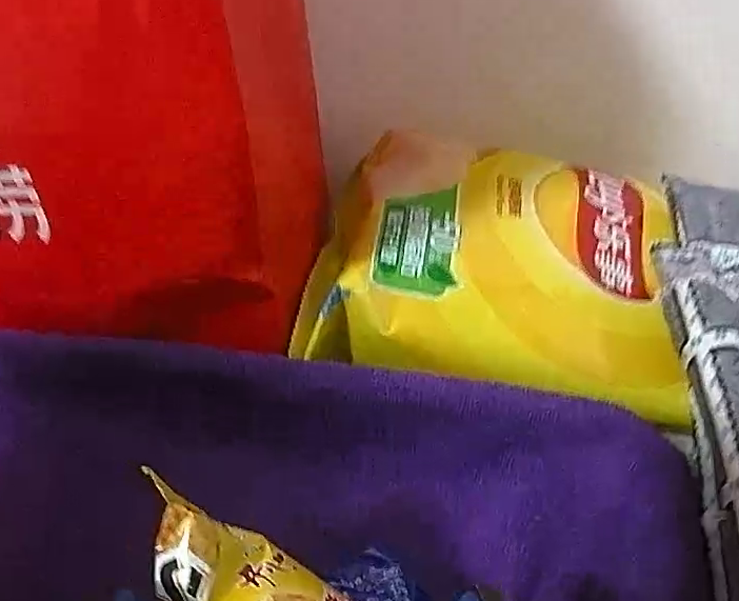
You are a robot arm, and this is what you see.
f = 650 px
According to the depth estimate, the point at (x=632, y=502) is 164 mm from the camera.
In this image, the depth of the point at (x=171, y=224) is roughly 175 mm.
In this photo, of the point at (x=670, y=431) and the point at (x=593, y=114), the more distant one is the point at (x=593, y=114).
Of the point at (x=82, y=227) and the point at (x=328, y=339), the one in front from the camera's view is the point at (x=82, y=227).
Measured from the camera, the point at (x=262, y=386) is 198 mm away.
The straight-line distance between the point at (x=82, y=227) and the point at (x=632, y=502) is 176 mm.
